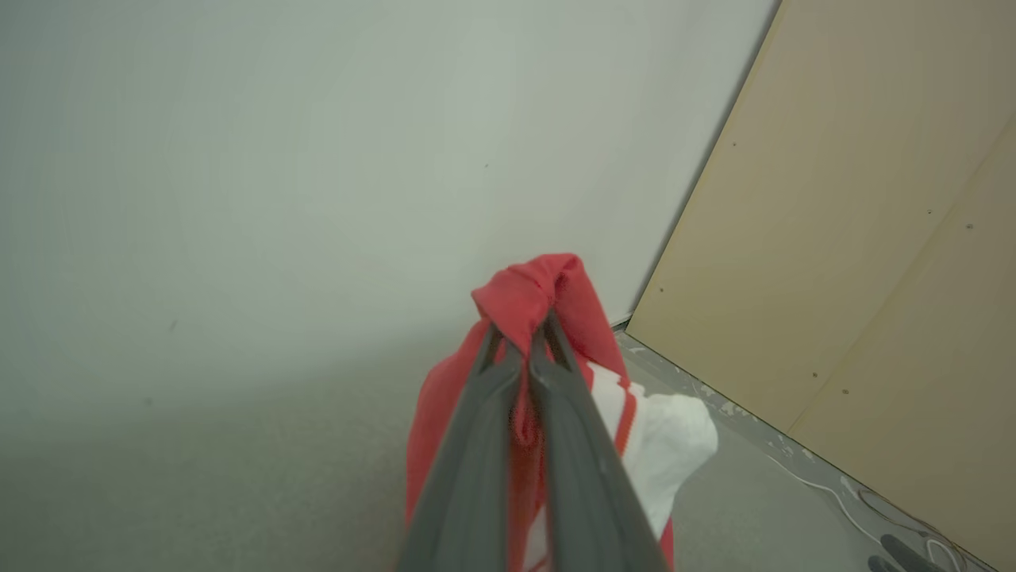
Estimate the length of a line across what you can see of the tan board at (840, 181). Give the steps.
True span ≈ 46.6 cm
Endpoints: (731, 114), (929, 235)
Span in pixels = √((929 - 731)² + (235 - 114)²) = 232 px
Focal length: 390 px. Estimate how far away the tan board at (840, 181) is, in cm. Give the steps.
Depth = focal length × true span / span in pixels = 390 × 46.6 / 232 = 78.3 cm
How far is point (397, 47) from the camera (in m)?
0.435
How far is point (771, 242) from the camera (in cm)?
88.2
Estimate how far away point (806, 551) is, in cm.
40.8
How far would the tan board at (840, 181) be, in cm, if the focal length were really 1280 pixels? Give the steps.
Depth = focal length × true span / span in pixels = 1280 × 46.6 / 232 = 257.1 cm
